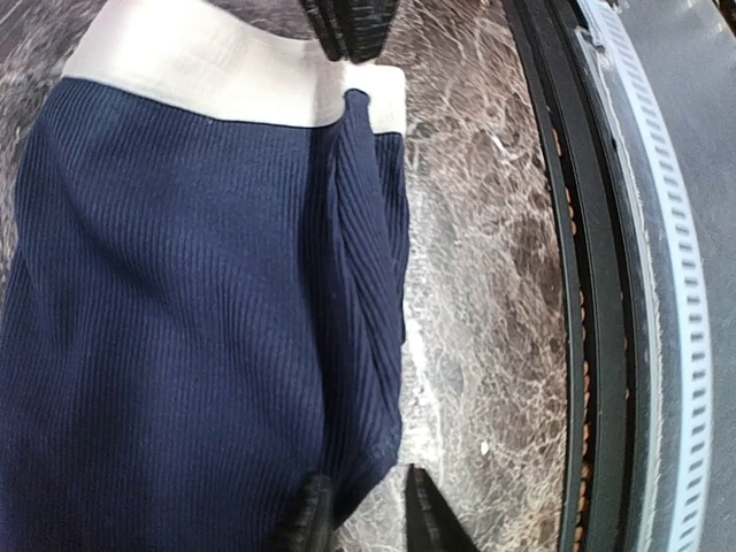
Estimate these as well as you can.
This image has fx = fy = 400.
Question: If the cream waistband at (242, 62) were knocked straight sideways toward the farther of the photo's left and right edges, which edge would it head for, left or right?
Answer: right

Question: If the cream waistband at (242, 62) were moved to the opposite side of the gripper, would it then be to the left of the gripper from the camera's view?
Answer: no

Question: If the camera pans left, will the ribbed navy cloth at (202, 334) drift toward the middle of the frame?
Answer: yes

